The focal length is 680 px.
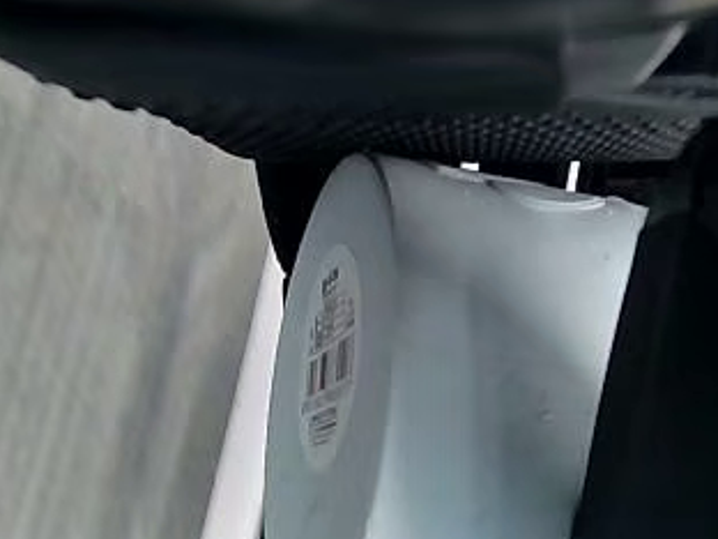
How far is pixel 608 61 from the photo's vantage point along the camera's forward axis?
5.2cm

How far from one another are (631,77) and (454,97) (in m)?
0.015

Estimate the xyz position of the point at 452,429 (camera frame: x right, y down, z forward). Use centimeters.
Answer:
(1.1, 1.9, 7.9)

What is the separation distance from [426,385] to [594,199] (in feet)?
0.117

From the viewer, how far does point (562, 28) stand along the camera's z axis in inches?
1.96

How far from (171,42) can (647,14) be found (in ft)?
0.115

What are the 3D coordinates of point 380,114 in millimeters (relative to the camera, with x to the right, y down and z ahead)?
(3, -16, 76)

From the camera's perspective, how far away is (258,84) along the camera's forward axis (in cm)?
6.2

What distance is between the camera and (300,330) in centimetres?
11.4

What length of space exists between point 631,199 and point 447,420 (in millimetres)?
45

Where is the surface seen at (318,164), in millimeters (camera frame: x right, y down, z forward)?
(-6, -16, 112)

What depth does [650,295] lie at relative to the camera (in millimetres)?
59

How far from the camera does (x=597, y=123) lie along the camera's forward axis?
0.075 meters

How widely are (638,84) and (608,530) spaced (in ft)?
0.137

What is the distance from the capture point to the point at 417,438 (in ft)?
0.256

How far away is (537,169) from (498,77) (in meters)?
0.049

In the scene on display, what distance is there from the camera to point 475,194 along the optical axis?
0.093m

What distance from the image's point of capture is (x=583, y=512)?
71mm
